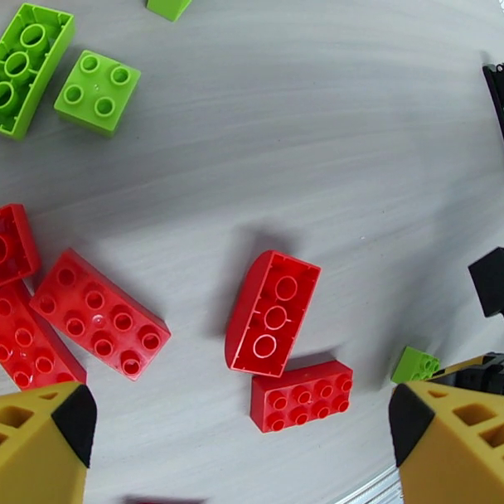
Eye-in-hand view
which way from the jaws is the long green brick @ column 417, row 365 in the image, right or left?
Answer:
right
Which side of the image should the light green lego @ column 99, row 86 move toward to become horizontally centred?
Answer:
right
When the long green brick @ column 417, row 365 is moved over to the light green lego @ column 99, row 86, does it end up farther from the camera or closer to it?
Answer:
closer
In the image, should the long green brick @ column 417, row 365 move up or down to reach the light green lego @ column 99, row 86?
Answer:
up
